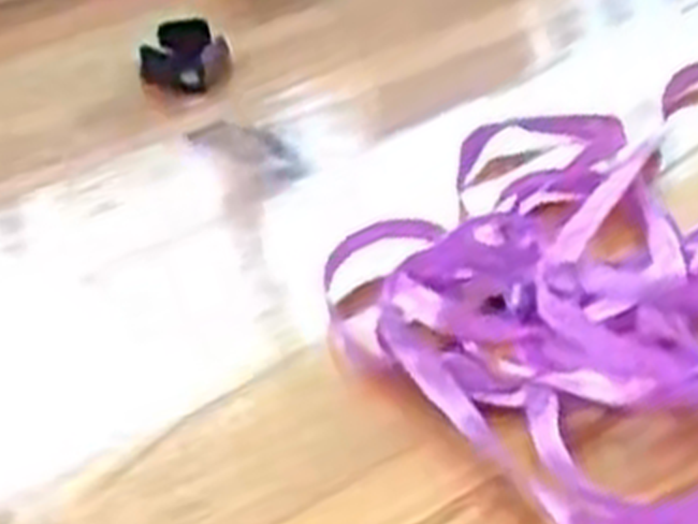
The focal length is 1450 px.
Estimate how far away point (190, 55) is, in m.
0.601
